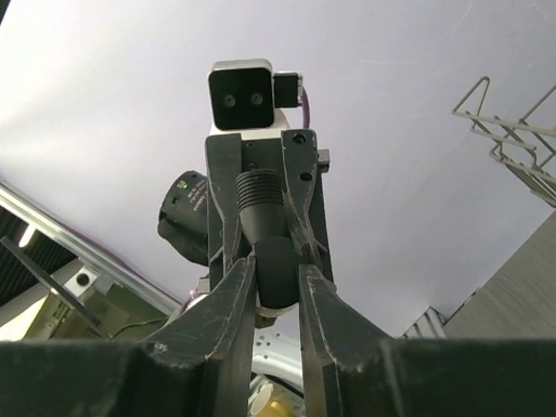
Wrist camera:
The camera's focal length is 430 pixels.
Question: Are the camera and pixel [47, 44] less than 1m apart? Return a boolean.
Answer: True

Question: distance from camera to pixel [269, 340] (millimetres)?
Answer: Pixel [269, 340] sits about 565mm away.

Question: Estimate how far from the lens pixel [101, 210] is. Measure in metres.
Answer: I'd say 0.804m.

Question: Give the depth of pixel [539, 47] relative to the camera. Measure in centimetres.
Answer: 65.8cm or so.

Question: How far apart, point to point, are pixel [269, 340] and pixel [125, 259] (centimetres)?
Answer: Roughly 39.2cm.

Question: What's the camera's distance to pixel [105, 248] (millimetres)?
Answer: 820mm from the camera.

